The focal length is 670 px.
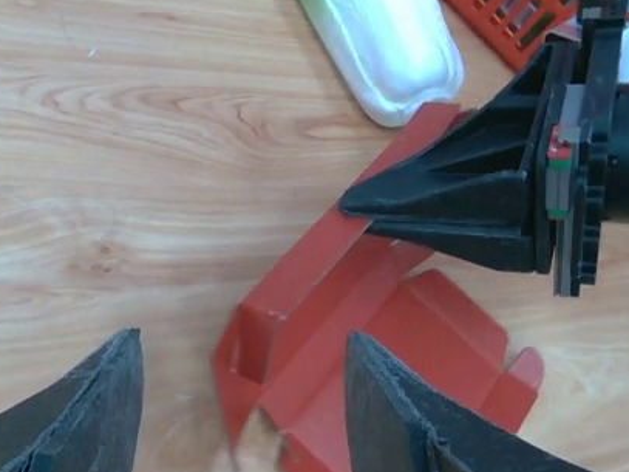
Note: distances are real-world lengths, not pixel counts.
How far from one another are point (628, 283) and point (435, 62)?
8.84 inches

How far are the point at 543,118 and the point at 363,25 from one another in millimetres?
184

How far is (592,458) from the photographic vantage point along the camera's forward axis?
41.4 cm

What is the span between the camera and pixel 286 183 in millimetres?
408

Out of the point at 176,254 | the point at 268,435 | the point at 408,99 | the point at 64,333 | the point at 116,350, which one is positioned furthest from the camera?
the point at 408,99

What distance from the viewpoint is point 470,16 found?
553 mm

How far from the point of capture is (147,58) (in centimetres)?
40.6

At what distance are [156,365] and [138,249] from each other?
0.207 feet

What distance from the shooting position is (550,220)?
10.30 inches

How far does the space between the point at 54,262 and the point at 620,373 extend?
1.203 feet

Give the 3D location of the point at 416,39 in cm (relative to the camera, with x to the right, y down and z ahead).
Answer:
(6.0, -11.8, 41.6)

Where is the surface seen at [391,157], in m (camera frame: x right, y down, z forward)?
(0.035, -0.037, 0.320)

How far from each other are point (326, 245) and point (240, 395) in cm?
8.1

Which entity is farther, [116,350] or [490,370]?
[490,370]

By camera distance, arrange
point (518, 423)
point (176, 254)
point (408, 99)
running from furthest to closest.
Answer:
point (408, 99) → point (518, 423) → point (176, 254)

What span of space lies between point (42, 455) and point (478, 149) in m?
0.250

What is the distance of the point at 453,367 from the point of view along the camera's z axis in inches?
15.24

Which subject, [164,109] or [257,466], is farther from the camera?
[164,109]

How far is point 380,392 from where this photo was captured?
110 mm

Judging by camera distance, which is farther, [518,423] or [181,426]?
[518,423]

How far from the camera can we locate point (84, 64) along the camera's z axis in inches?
15.05

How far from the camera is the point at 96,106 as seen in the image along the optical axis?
1.224ft

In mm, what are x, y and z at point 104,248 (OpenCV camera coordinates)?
(-109, 6, 336)
